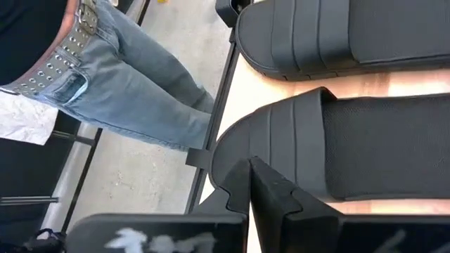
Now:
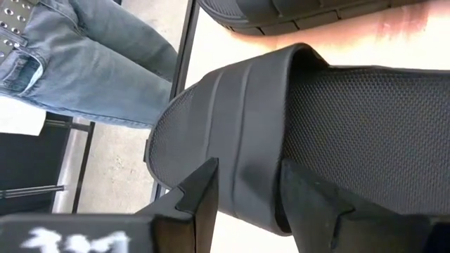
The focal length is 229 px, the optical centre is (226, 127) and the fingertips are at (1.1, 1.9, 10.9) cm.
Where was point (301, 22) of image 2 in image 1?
[313, 75]
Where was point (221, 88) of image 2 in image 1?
[274, 118]
